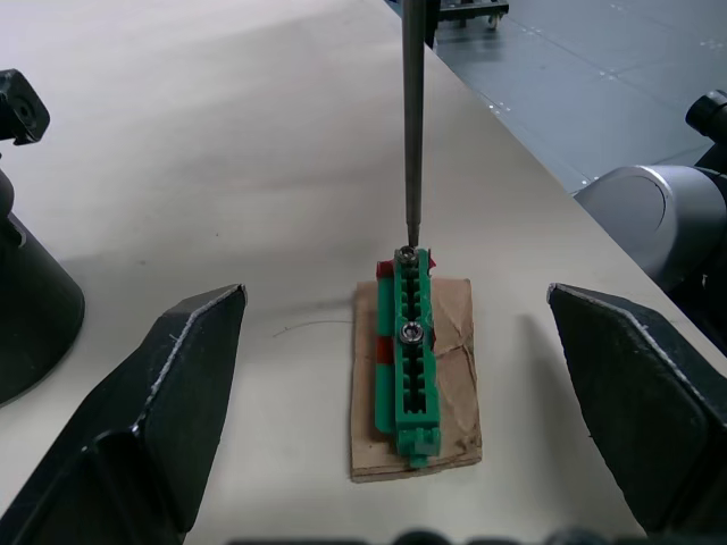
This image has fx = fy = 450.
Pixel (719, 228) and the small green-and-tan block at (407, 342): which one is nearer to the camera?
The small green-and-tan block at (407, 342)
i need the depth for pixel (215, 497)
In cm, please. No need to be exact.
Roughly 9 centimetres
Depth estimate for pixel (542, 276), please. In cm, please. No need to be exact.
Roughly 12 centimetres
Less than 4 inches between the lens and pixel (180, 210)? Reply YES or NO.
NO
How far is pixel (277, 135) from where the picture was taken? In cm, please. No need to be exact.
Roughly 17 centimetres
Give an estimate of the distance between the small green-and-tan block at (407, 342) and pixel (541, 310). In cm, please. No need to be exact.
Roughly 4 centimetres
